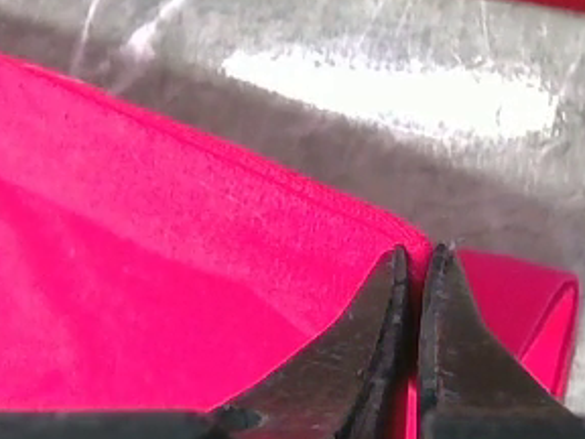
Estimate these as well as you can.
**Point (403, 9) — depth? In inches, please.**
Its depth is about 9.1in.

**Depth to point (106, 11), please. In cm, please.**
Looks like 29.8cm.

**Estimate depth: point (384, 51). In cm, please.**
That's 23.7cm.

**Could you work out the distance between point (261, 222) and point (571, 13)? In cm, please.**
Looks like 10.0cm.

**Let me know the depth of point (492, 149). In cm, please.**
That's 21.9cm.

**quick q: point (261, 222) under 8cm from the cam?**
Nope.

